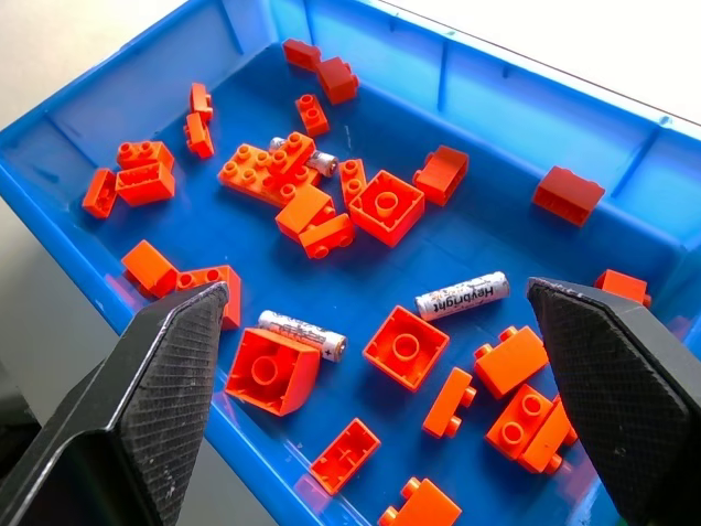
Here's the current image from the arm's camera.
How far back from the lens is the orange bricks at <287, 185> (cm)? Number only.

26.0

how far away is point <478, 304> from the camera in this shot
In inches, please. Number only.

8.5

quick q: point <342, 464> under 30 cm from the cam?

Yep

